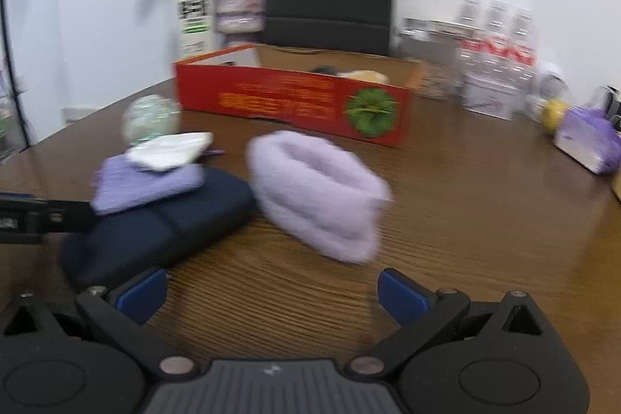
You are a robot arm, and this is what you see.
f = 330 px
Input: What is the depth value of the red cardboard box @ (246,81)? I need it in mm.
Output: approx. 382 mm
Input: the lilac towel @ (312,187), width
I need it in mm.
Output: approx. 62 mm
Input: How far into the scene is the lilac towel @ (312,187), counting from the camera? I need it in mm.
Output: approx. 179 mm
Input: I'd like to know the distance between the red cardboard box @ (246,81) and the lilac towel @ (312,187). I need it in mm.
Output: approx. 250 mm
